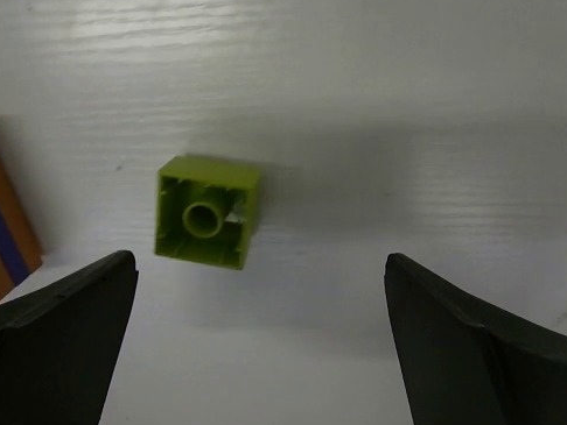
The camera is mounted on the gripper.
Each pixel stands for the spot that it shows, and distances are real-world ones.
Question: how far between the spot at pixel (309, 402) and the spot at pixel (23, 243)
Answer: The distance is about 139mm.

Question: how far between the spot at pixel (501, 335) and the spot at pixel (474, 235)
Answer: The distance is about 96mm.

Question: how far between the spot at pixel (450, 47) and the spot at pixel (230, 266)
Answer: The distance is about 103mm.

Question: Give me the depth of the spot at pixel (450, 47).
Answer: About 146mm from the camera.

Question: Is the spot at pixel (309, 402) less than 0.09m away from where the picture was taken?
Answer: No

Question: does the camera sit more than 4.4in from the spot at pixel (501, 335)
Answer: No

